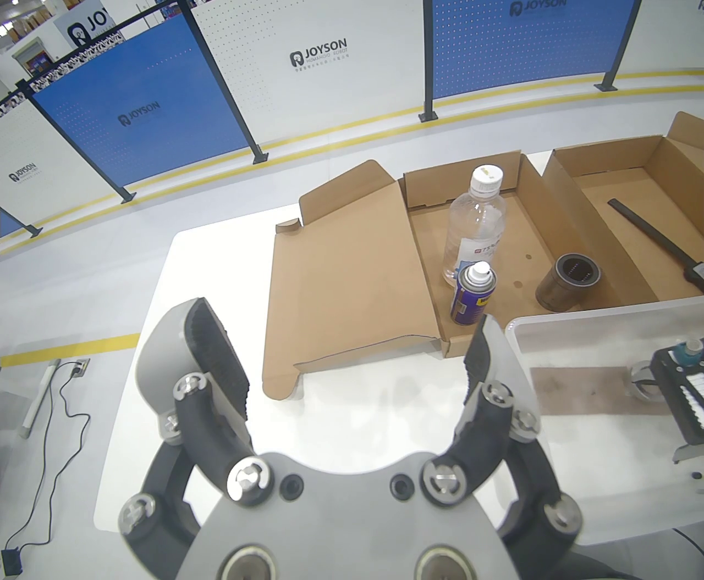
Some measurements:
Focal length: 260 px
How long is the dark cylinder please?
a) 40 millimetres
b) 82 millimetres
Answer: b
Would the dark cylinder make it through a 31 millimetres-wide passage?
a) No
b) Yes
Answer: a
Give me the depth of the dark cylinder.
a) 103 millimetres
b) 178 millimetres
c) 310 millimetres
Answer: c
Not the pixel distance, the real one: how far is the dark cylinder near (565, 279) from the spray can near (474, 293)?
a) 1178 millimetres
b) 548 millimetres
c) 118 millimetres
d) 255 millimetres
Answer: c
